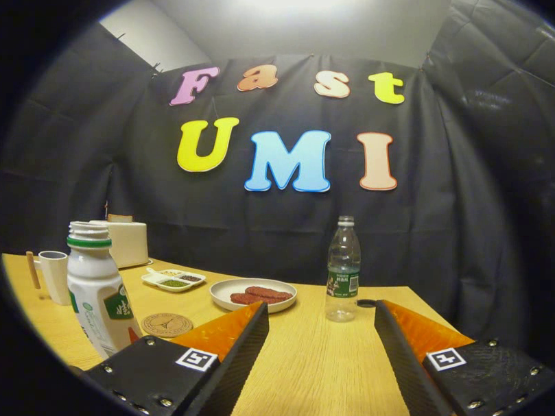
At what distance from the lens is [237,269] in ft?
2.922

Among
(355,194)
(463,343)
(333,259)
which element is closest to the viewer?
(463,343)

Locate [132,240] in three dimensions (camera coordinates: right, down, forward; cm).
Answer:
(-54.2, 12.5, 69.1)

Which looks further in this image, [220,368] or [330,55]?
[330,55]

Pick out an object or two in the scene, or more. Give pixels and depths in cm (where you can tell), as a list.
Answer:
- clear plastic water bottle [343, 277]
- white plate [224, 289]: 52.8 cm
- white cup [54, 275]
- round brown coaster [167, 324]: 30.8 cm
- white bottle [95, 290]
- wooden table [320, 386]

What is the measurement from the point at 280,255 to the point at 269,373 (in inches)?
25.73

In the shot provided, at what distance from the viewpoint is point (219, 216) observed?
945mm

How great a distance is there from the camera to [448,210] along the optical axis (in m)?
0.669

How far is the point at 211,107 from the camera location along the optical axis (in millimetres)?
1066

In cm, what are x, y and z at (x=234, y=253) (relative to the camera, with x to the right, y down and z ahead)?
(-18.1, 20.9, 90.3)

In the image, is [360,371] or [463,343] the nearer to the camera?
[463,343]

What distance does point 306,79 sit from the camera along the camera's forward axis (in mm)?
966

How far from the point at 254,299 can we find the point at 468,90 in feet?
3.609

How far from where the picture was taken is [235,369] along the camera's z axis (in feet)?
0.246

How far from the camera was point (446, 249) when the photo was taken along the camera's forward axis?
644 millimetres

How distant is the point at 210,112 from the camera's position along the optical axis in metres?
1.059

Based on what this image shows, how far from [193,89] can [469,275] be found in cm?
172.0

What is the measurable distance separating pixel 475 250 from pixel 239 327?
785mm
